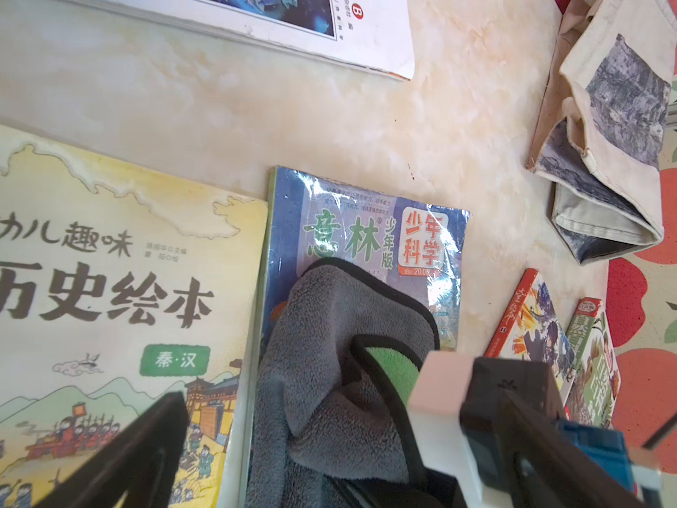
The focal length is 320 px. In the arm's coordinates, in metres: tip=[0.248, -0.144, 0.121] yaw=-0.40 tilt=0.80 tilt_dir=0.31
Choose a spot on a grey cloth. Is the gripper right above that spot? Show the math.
Grey cloth: pixel (325, 430)
Spot straight below the gripper: (226, 325)
Error right in the picture ≈ 0.034 m
Error up in the picture ≈ -0.045 m
Picture right, in the arm's axes = (cos(yaw), sin(yaw)) = (cos(-0.40), sin(-0.40)) = (0.921, -0.389)
Picture up, in the arm's axes = (-sin(yaw), cos(yaw)) = (0.389, 0.921)
Move = error right × picture right + error up × picture up = 0.034 × (0.921, -0.389) + (-0.045) × (0.389, 0.921) = (0.014, -0.055) m
New position = tip + move = (0.248, -0.144) + (0.014, -0.055) = (0.262, -0.199) m
Distance to move = √(0.014² + (-0.055)²) = 0.057 m
Lined up (within 0.02 m)? 0.057 ≥ 0.02, so no
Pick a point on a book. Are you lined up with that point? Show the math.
Book: pixel (315, 2)
Spot straight below the gripper: (226, 325)
Error right in the picture ≈ 0.057 m
Error up in the picture ≈ 0.190 m
Picture right, in the arm's axes = (cos(yaw), sin(yaw)) = (cos(-0.40), sin(-0.40)) = (0.921, -0.389)
Picture up, in the arm's axes = (-sin(yaw), cos(yaw)) = (0.389, 0.921)
Move = error right × picture right + error up × picture up = 0.057 × (0.921, -0.389) + 0.190 × (0.389, 0.921) = (0.126, 0.153) m
New position = tip + move = (0.248, -0.144) + (0.126, 0.153) = (0.374, 0.009) m
Distance to move = √(0.126² + 0.153²) = 0.198 m
Lined up (within 0.02 m)? 0.198 ≥ 0.02, so no
